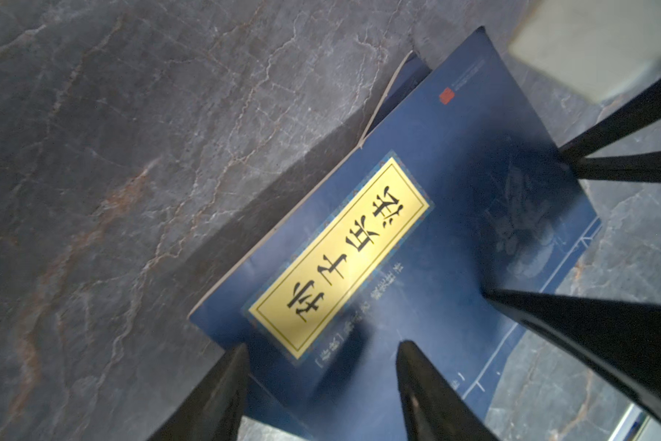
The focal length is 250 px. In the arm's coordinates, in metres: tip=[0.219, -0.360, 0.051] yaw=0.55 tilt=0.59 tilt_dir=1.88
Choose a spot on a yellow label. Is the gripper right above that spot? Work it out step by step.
Yellow label: pixel (317, 283)
Going straight down, the gripper lands at: (311, 346)
Gap right in the image ≈ 0.003 m
Gap up in the image ≈ 0.024 m
Image right, in the arm's axes = (cos(yaw), sin(yaw)) = (cos(0.55), sin(0.55)) = (0.853, 0.523)
Image up, in the arm's axes = (-sin(yaw), cos(yaw)) = (-0.523, 0.853)
Move = gap right × image right + gap up × image up = 0.003 × (0.853, 0.523) + 0.024 × (-0.523, 0.853) = (-0.010, 0.022) m
Goal = tip + move = (0.219, -0.360) + (-0.010, 0.022) = (0.209, -0.338) m
Distance to move = √((-0.010)² + 0.022²) = 0.024 m
Lined up (within 0.02 m)? 0.024 ≥ 0.02, so no
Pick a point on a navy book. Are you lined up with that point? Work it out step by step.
Navy book: pixel (450, 208)
Going straight down, the gripper lands at: (311, 346)
Gap right in the image ≈ 0.070 m
Gap up in the image ≈ 0.057 m
Image right, in the arm's axes = (cos(yaw), sin(yaw)) = (cos(0.55), sin(0.55)) = (0.853, 0.523)
Image up, in the arm's axes = (-sin(yaw), cos(yaw)) = (-0.523, 0.853)
Move = gap right × image right + gap up × image up = 0.070 × (0.853, 0.523) + 0.057 × (-0.523, 0.853) = (0.030, 0.085) m
Goal = tip + move = (0.219, -0.360) + (0.030, 0.085) = (0.249, -0.275) m
Distance to move = √(0.030² + 0.085²) = 0.090 m
Lined up (within 0.02 m)? 0.090 ≥ 0.02, so no
